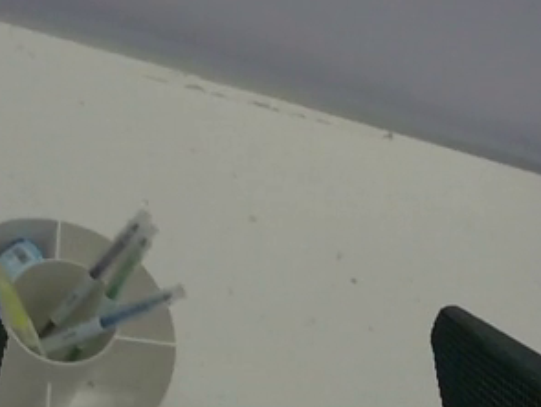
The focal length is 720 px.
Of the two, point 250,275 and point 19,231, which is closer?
point 19,231

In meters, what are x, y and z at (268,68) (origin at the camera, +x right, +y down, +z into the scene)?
(-0.002, -0.141, 0.759)

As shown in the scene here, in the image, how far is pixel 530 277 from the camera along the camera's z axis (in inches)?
30.64

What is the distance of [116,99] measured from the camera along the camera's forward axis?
64.0 cm

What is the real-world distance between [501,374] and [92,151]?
0.518m

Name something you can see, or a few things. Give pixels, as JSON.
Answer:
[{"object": "blue marker", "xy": [13, 263]}]

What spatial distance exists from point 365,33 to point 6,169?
0.388 m

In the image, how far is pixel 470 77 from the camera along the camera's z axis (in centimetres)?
81.1

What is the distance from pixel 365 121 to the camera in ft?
2.659

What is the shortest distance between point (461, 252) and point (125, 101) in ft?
1.216

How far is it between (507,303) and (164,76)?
41.3 cm

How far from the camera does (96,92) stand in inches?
24.90

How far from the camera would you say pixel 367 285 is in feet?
2.148

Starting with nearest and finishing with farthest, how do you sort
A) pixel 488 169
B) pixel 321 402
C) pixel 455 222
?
pixel 321 402 < pixel 455 222 < pixel 488 169

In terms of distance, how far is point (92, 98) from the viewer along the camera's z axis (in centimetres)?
62.8

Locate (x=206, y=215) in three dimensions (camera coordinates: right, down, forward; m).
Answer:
(-0.055, 0.010, 0.611)

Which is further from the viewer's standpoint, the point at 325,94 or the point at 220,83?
the point at 325,94

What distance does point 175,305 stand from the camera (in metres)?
0.545
